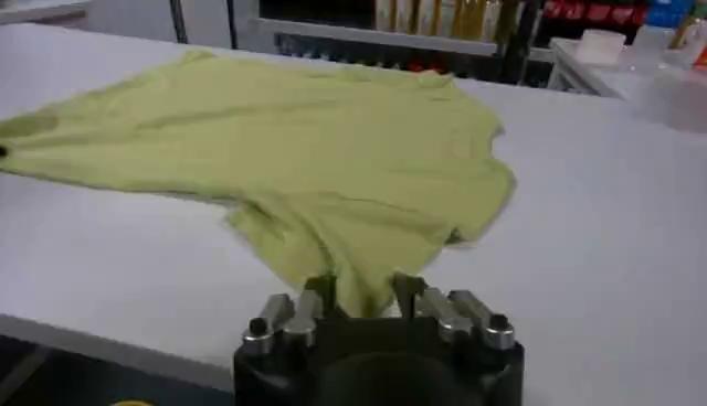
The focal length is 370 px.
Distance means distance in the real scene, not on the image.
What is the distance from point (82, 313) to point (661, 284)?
1.112 feet

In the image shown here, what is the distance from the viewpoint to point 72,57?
45.4 centimetres

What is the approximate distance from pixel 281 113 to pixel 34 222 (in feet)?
0.73

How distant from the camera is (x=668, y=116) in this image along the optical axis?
0.47 meters

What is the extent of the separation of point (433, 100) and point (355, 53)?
1.02m

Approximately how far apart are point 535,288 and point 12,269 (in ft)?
0.99

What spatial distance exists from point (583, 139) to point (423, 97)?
0.598 feet

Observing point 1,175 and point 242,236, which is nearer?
point 242,236

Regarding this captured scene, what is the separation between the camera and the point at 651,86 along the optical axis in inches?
22.04

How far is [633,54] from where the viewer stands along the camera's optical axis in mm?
722

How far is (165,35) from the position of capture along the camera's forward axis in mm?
2008

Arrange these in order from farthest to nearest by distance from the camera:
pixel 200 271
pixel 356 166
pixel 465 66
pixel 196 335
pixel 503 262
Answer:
pixel 465 66 > pixel 356 166 > pixel 503 262 > pixel 200 271 > pixel 196 335

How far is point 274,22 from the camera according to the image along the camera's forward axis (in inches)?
52.25

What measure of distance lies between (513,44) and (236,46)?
0.95 meters

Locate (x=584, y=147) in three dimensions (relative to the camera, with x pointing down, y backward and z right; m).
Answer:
(-0.066, -0.380, 0.238)

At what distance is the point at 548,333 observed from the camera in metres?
0.20

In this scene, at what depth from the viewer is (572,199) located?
0.991 feet

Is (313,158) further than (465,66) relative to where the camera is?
No

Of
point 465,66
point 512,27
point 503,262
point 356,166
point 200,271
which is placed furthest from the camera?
point 465,66

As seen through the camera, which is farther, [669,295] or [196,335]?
[669,295]

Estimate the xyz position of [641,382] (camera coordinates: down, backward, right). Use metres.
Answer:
(0.086, -0.180, 0.141)

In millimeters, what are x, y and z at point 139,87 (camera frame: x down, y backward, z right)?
(-136, -404, -243)

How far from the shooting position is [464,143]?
356mm
